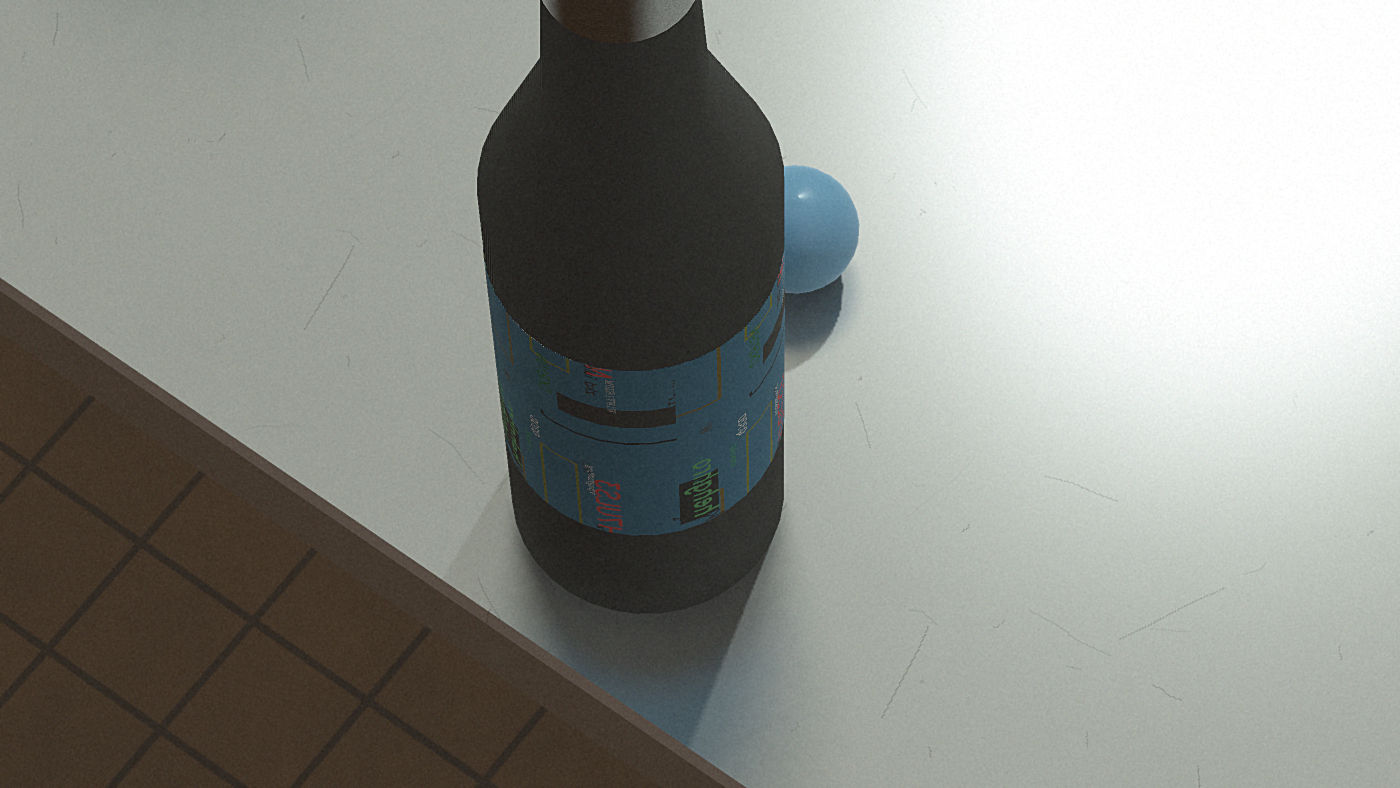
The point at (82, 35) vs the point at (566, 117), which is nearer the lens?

point at (566, 117)

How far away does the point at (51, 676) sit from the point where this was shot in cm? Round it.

193

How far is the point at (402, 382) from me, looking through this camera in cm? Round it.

108

